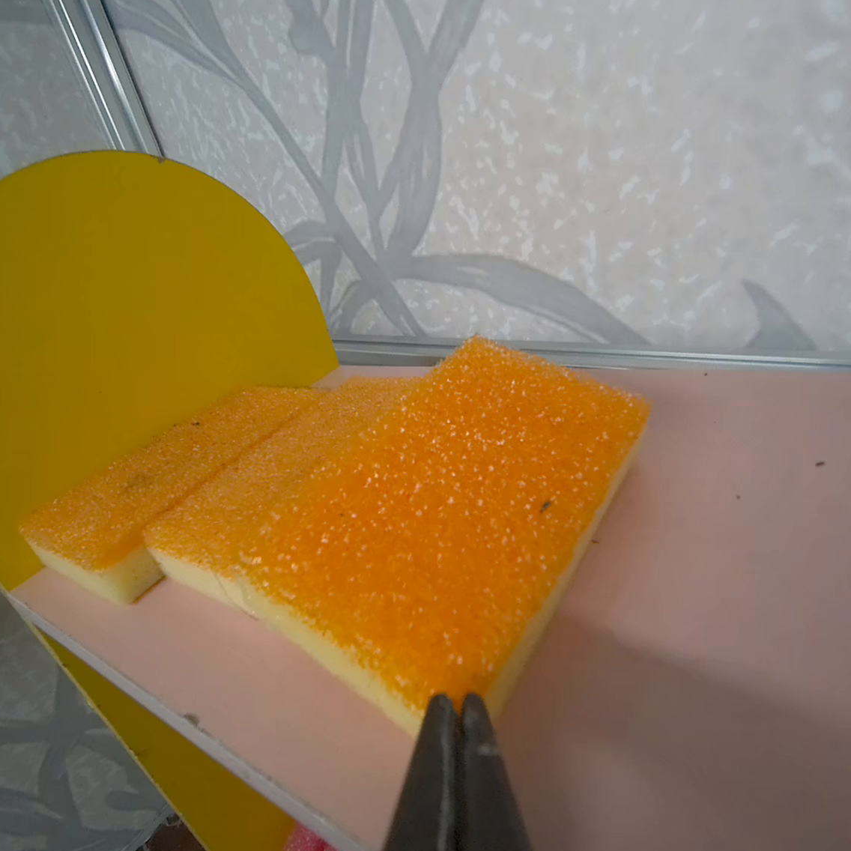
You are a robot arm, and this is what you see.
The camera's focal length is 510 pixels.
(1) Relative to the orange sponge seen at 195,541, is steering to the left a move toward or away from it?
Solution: toward
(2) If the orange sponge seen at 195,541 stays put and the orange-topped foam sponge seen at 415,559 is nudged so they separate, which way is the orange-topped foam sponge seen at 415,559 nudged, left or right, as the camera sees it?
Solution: right
